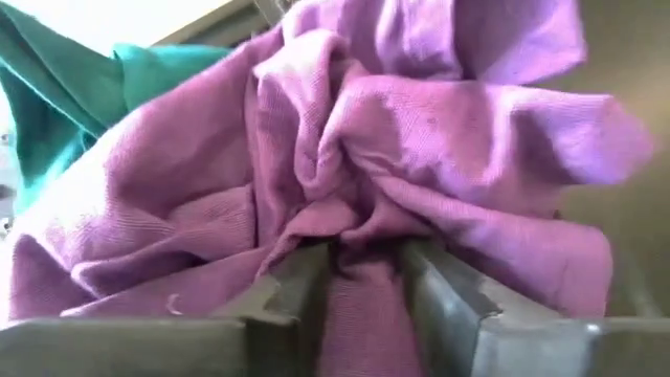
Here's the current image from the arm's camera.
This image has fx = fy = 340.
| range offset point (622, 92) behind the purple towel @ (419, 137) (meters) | 0.076 |
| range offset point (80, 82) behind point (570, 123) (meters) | 0.038 |
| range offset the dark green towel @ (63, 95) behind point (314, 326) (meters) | 0.044 |
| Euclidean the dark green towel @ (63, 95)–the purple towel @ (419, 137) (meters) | 0.121 |
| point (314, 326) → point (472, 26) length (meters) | 0.089 |
